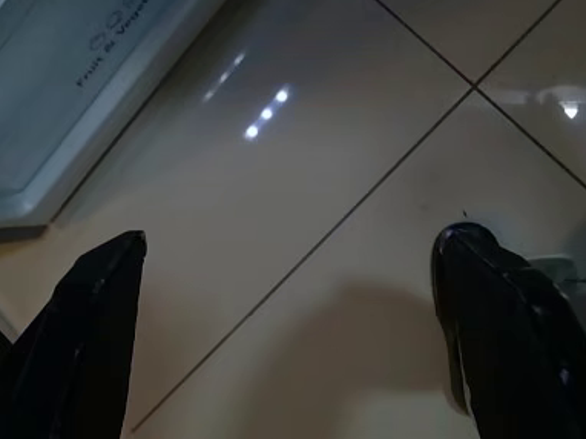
Could you estimate how far the spot at (490,95) is from the camera in millimeters? No need to be exact. Return JSON.
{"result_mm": 593}
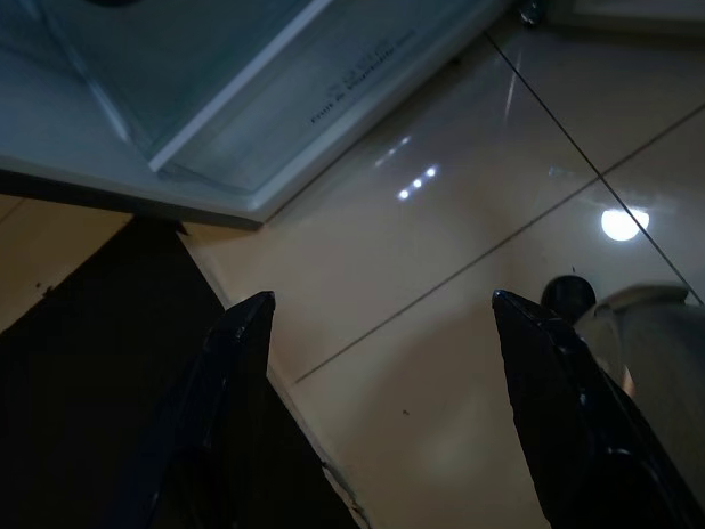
Could you estimate how far the spot at (296,24) is from the camera in millimeters? No need to be exact. Return JSON.
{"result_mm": 368}
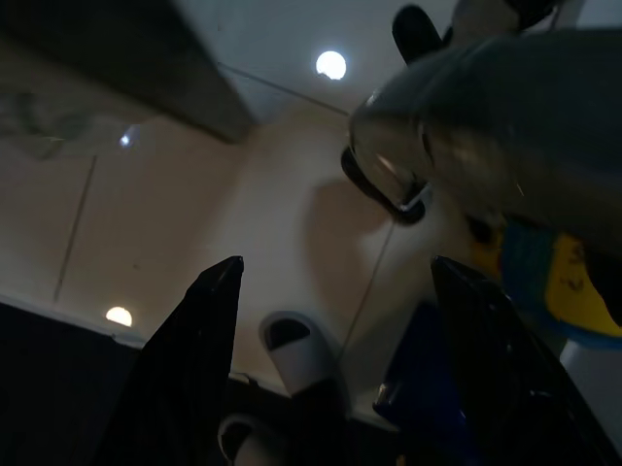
Could you estimate how far the spot at (260,365) is from the camera in millimeters? No need to be exact. Return JSON.
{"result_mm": 735}
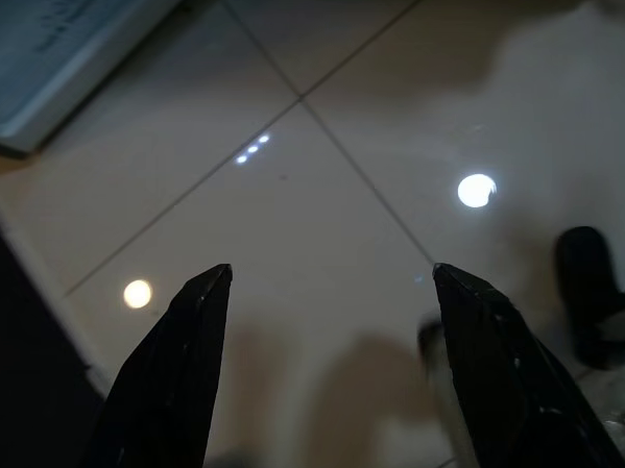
Could you estimate how far the spot at (4,75) is from the camera in millimeters? No need to be exact. Return JSON.
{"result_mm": 571}
